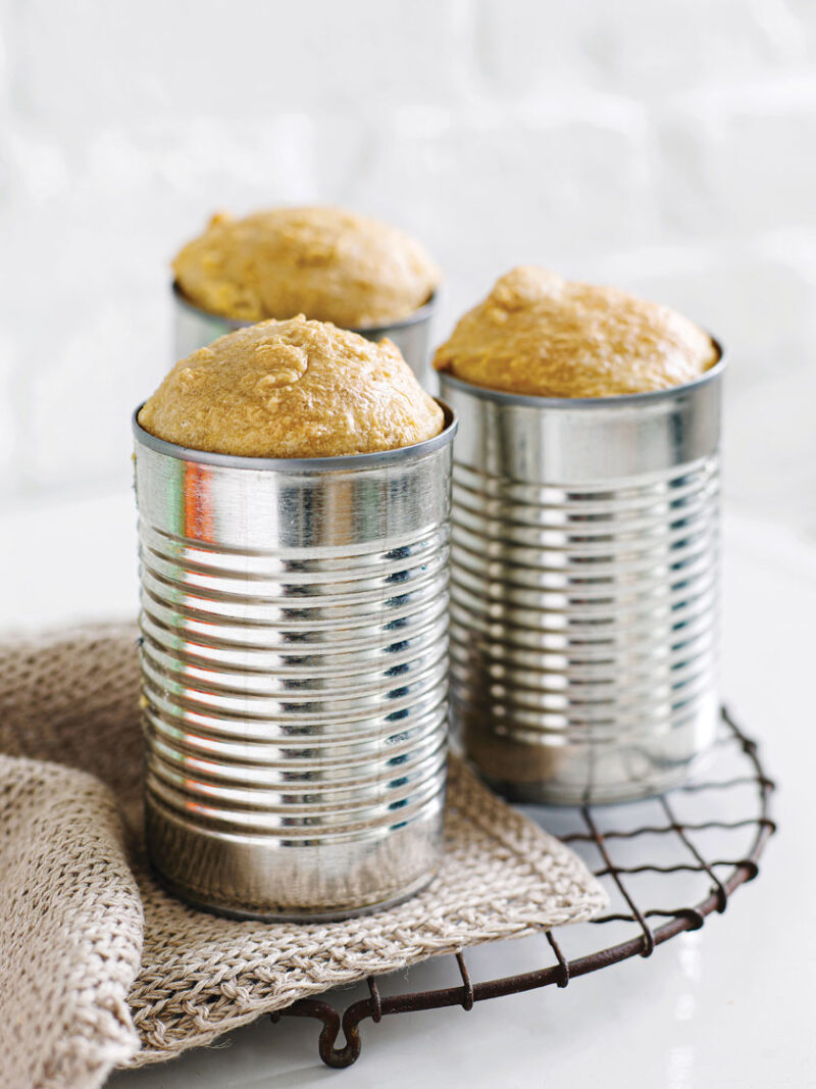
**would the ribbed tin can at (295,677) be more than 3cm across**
yes

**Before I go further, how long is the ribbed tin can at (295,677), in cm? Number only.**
10.9

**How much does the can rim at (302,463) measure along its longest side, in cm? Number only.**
7.1

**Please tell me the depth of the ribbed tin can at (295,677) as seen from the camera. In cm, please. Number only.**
50.4

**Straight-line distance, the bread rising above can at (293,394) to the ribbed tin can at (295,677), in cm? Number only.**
6.6

